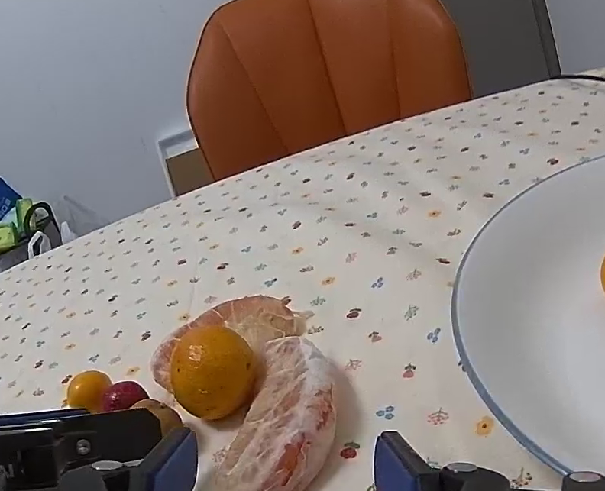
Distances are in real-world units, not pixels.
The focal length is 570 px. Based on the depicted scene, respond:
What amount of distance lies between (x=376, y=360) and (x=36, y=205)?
75.18 inches

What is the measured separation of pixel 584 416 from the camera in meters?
0.161

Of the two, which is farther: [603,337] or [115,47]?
[115,47]

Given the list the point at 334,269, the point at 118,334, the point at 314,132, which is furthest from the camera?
the point at 314,132

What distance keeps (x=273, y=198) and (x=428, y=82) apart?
1.713 feet

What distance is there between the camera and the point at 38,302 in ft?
1.449

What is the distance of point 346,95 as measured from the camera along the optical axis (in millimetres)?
966

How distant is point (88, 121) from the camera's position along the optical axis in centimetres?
185.6

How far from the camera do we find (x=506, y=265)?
0.693 feet

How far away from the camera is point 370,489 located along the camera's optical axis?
17.7 centimetres

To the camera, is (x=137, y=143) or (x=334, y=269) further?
(x=137, y=143)

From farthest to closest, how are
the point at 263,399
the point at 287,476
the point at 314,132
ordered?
the point at 314,132 > the point at 263,399 > the point at 287,476

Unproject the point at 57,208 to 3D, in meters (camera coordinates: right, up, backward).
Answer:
(-0.816, 0.139, -1.787)

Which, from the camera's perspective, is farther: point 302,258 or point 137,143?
point 137,143

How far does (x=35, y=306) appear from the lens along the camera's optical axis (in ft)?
1.432

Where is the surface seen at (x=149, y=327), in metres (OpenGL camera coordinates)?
(-0.092, -0.049, -0.331)

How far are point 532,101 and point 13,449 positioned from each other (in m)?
0.451

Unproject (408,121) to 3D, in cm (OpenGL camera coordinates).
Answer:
(9.5, 11.4, -50.3)

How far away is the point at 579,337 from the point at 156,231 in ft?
1.197

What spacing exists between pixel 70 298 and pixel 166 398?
0.201m

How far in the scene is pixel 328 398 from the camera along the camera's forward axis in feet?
0.655

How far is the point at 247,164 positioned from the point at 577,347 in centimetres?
82.0

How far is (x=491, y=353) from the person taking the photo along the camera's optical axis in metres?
0.170
